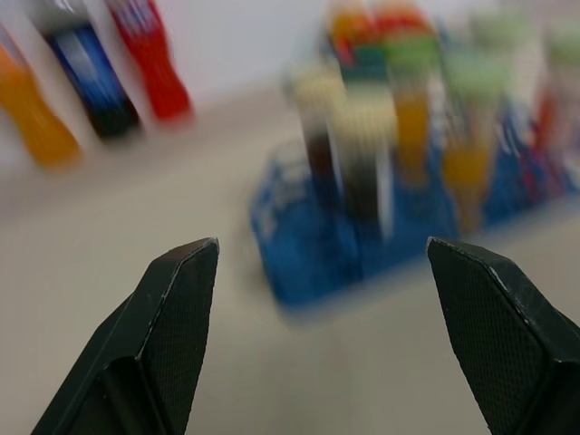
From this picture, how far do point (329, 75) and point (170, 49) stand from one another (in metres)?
0.432

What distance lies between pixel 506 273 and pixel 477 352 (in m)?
0.019

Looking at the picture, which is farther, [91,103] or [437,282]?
[91,103]

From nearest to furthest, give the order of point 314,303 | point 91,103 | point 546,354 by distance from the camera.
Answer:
1. point 546,354
2. point 314,303
3. point 91,103

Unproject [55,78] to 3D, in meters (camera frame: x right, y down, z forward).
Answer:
(-0.333, -0.200, 0.504)

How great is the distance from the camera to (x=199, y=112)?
0.515 meters

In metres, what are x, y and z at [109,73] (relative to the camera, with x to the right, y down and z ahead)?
(-0.250, -0.201, 0.492)

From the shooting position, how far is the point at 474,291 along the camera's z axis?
0.078m

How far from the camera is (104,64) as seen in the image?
1.589 ft

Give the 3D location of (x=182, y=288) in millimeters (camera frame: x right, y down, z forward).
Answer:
(-22, 14, 74)

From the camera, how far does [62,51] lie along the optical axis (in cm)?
45.9

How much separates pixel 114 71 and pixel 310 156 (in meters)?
0.396

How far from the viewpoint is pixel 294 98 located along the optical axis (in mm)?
229

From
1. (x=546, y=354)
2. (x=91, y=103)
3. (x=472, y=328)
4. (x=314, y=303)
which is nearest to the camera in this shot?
(x=546, y=354)

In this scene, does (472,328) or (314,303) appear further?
(314,303)

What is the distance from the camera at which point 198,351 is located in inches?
3.20

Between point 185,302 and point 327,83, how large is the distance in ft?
0.562

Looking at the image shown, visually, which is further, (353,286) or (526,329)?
(353,286)

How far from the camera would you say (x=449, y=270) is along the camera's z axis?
92 mm

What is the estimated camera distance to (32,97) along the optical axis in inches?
18.53

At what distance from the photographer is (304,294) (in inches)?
8.80

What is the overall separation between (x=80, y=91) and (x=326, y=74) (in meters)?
0.439
